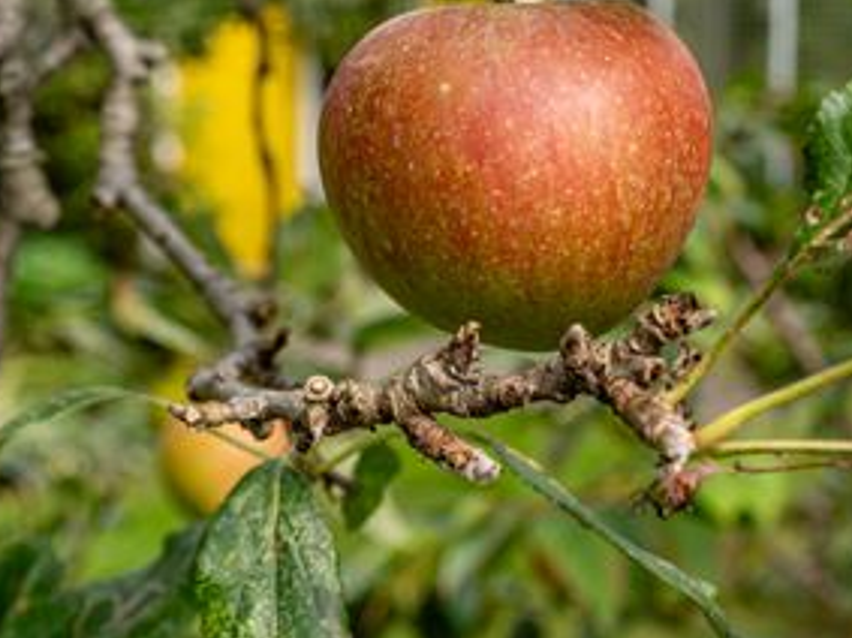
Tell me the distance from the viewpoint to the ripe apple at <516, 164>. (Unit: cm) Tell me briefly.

About 36.0 cm from the camera.

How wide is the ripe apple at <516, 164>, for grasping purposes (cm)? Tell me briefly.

Somewhere near 7.2 cm.

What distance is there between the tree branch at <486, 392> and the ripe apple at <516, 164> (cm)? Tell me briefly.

About 5.6 cm apart.

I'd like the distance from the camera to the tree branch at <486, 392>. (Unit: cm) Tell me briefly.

It's about 31.8 cm away.

